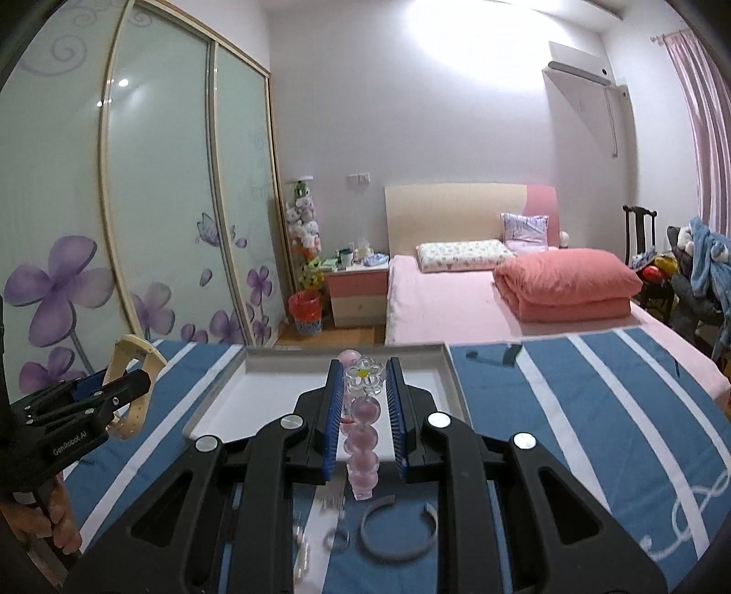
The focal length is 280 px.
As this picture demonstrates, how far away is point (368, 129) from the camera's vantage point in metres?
1.995

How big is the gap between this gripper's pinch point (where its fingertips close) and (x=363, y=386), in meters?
0.010

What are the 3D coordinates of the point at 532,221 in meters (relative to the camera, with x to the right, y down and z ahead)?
(1.344, -0.599, 1.914)

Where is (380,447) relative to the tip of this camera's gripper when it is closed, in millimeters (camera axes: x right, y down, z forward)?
(16, 127, 146)

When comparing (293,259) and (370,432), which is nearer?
(370,432)

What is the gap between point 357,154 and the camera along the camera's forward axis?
6.808 ft

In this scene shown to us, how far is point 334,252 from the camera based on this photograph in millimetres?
2376

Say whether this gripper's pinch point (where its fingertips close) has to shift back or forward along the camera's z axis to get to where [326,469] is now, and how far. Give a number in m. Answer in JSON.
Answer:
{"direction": "back", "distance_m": 0.064}

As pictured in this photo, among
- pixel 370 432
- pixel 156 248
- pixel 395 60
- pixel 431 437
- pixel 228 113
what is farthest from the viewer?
pixel 395 60

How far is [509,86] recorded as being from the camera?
1.679m

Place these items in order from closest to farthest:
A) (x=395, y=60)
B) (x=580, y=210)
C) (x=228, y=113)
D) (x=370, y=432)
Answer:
1. (x=370, y=432)
2. (x=228, y=113)
3. (x=395, y=60)
4. (x=580, y=210)

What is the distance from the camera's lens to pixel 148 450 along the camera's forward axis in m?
0.254

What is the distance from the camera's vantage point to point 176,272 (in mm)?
1128

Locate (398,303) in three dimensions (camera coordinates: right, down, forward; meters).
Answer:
(0.173, 0.033, 1.447)

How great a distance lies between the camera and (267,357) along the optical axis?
1.451ft

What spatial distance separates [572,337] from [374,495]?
43.8 cm

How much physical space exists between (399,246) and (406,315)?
1.048 meters

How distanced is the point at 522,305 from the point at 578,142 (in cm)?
203.0

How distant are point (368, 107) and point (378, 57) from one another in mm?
521

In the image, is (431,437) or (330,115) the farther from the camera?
(330,115)

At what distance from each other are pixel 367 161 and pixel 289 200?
70.4 centimetres

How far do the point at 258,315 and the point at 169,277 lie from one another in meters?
0.835

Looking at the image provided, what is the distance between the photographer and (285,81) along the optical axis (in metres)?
1.884

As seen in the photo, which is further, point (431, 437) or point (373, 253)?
point (373, 253)

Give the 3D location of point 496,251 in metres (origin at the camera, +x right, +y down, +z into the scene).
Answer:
(0.921, -0.320, 1.810)

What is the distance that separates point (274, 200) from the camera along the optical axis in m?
2.176

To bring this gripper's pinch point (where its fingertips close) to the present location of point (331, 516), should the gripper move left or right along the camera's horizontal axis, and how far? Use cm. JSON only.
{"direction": "left", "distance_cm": 3.2}
